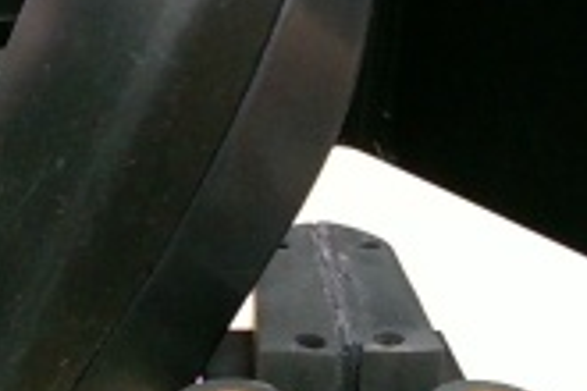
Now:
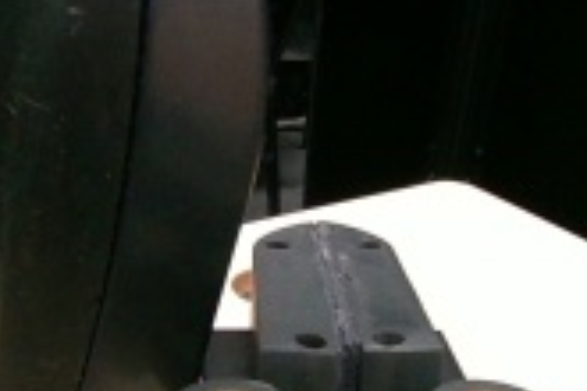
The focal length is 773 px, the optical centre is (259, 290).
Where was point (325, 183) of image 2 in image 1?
hidden
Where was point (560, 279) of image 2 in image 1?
[440, 245]
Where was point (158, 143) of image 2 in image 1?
moved
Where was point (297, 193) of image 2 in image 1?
hidden
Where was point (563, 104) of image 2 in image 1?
[464, 67]
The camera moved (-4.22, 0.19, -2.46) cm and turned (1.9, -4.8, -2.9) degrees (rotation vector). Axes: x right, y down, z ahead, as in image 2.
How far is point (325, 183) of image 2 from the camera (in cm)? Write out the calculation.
In image 1: hidden, so can't triangulate
Depth ≈ 143.0 cm
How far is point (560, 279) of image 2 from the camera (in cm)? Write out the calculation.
In image 1: (440, 245)
Lens distortion: small
Without the rotation = (440, 245) rotated by (-1.9, 4.8, 2.9) degrees = (511, 281)
Shift in x = 511 - 560 = -49 px
Pixels from centre = 511 - 259 = 252 px
Depth = (focal length × move right - pixels from centre × move ahead) / shift = (773 × (-4.22) - 252 × (-2.46)) / (-49) = (-3262.06 - (-619.92)) / (-49) = -2642.14 / (-49) = 53.9 cm
